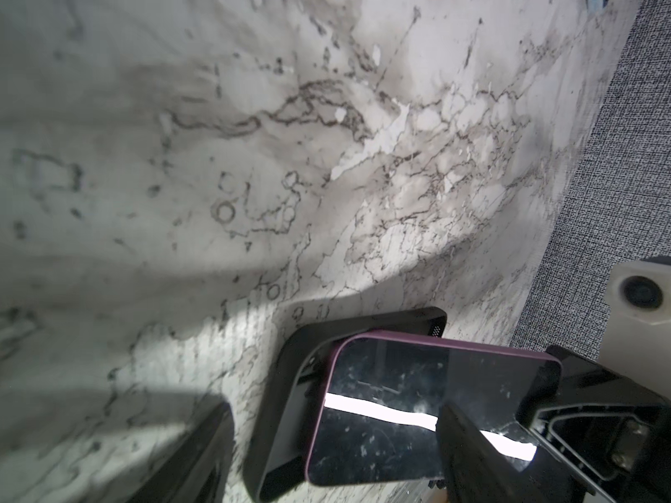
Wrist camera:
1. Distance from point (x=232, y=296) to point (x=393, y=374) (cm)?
8.1 cm
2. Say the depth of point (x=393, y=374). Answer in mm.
126 mm
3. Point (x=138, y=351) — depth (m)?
0.069 m
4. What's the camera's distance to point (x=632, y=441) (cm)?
16.3 cm
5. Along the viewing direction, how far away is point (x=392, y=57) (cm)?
10.2 cm
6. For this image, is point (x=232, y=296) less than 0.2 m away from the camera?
yep
